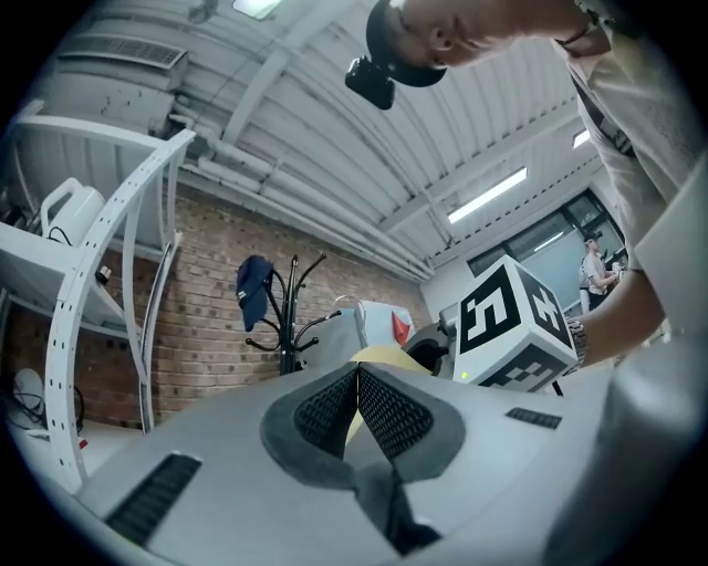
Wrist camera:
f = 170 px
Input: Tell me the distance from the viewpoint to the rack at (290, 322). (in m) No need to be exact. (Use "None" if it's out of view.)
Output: It's roughly 0.6 meters from the lens.
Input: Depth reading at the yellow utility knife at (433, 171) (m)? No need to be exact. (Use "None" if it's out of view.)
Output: None
